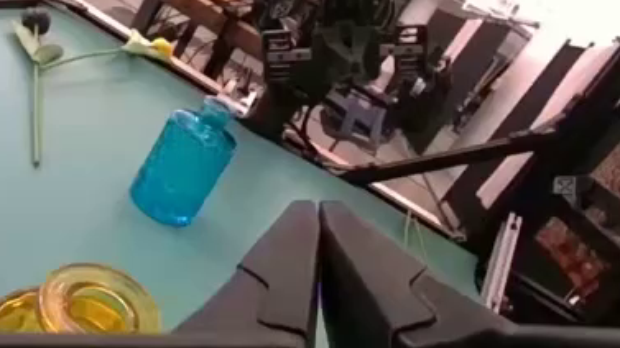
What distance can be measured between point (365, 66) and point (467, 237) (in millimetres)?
375

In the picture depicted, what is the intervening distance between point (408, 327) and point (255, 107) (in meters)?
0.711

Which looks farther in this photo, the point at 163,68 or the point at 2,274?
the point at 163,68

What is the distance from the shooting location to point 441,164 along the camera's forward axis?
774 millimetres

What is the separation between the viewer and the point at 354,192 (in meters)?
0.784

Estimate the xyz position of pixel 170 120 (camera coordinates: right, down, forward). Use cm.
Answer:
(-11.9, -4.6, 44.4)

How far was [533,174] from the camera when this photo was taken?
2.542 ft

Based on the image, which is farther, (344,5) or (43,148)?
(344,5)

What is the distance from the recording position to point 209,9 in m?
1.692

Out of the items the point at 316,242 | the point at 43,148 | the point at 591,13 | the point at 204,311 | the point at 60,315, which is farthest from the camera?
the point at 591,13

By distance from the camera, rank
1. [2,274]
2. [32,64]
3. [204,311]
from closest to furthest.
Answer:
[204,311] → [2,274] → [32,64]

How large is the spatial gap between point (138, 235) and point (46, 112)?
17.3cm

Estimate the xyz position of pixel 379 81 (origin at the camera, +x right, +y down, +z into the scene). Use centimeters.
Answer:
(8.0, -11.0, 62.9)

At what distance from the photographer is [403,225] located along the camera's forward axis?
0.781 meters

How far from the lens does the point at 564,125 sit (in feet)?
2.462

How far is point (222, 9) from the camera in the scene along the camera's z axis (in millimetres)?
1716

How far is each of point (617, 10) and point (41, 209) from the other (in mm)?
5043

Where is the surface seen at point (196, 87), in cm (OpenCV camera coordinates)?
(-17.4, -13.2, 79.8)

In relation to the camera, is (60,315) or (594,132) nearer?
(60,315)

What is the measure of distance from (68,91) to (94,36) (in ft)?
0.684

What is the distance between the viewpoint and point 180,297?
0.385m

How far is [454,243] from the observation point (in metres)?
0.836
